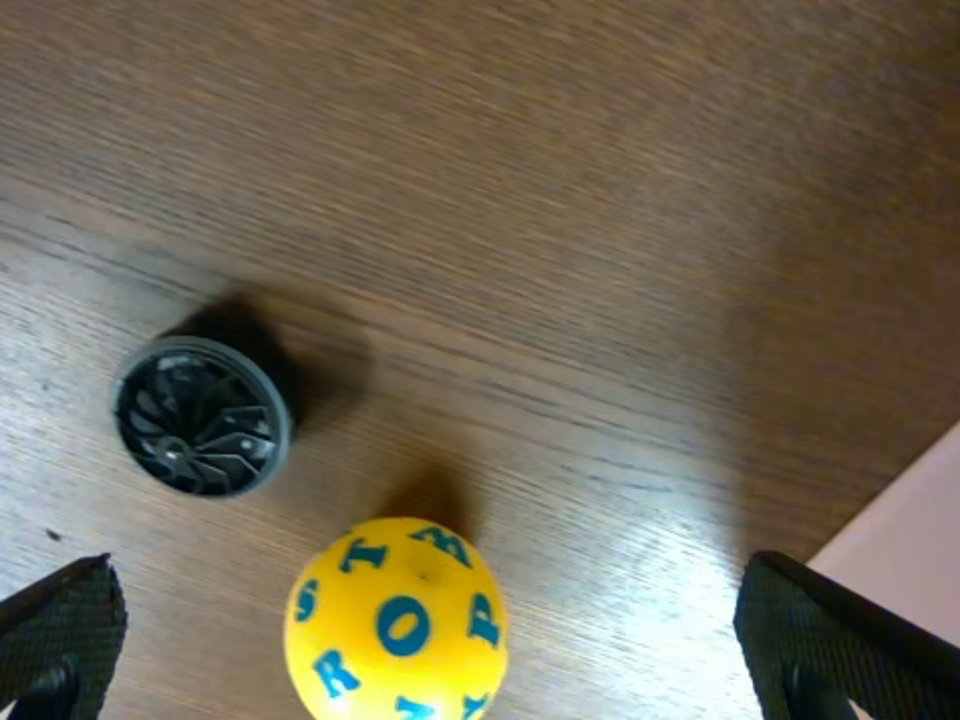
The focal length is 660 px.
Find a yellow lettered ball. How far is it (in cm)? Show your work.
Pixel: (391, 624)
Edges: (286, 619), (506, 619)
Apparent span = 506 - 286 = 220 px
Physical span ≈ 6.0 cm
Distance from the camera = focal length · physical span / apparent span = 660 · 6.0 / 220 = 18.0 cm
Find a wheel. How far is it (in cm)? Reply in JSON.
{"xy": [204, 415], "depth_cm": 18.1}
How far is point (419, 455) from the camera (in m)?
0.207
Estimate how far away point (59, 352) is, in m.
0.207
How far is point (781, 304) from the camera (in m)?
0.175
